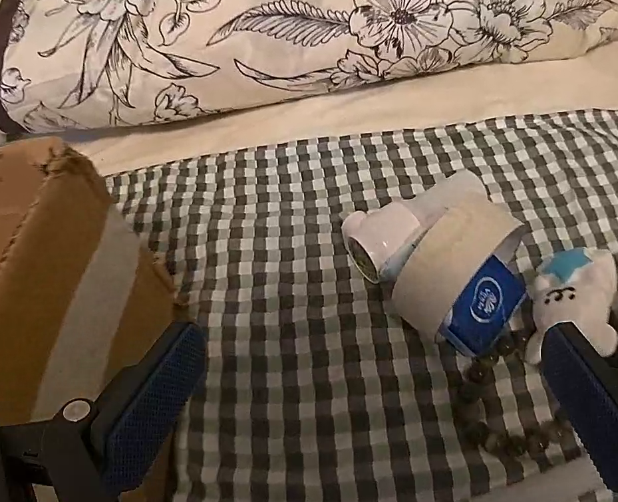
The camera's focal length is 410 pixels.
Relative to the camera, pixel (538, 467) sits at a depth of 16.7 cm.
A string stretched from pixel (340, 72) to pixel (409, 56) would measure 7.0 cm.
Depth comparison of pixel (420, 1) and pixel (151, 489): the farther is pixel (420, 1).
Between pixel (434, 411) and pixel (409, 56), the object deeper in the scene is pixel (409, 56).
Relative to the camera, pixel (340, 72) sits at a depth of 36.5 cm.
Pixel (323, 155) appears at a camera distance of 34.1 cm.
Pixel (434, 411) lies at a distance from pixel (538, 467) of about 6.6 cm.
